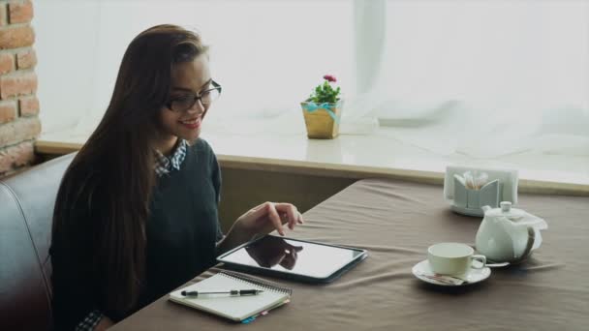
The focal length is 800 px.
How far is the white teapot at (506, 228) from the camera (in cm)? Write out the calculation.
Opposite edges: (477, 229), (546, 229)
Real size across the line of sight ≈ 12.8 cm
Size in pixels = 546 − 477 = 69 px
Distance = focal length × real size / size in pixels = 800 × 12.8 / 69 = 148.4 cm
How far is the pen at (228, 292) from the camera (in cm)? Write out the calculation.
Opposite edges: (180, 293), (262, 292)
Real size across the line of sight ≈ 13.7 cm
Size in pixels = √((262 − 180)² + (293 − 292)²) = 82 px
Distance = focal length × real size / size in pixels = 800 × 13.7 / 82 = 133.7 cm
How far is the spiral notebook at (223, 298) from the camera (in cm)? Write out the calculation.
Opposite edges: (168, 297), (290, 290)
Real size across the line of sight ≈ 20.1 cm
Size in pixels = √((290 − 168)² + (297 − 290)²) = 122 px
Distance = focal length × real size / size in pixels = 800 × 20.1 / 122 = 131.8 cm
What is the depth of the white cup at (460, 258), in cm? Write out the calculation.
Opposite edges: (427, 259), (486, 259)
Real size across the line of sight ≈ 10.3 cm
Size in pixels = 486 − 427 = 59 px
Distance = focal length × real size / size in pixels = 800 × 10.3 / 59 = 139.7 cm
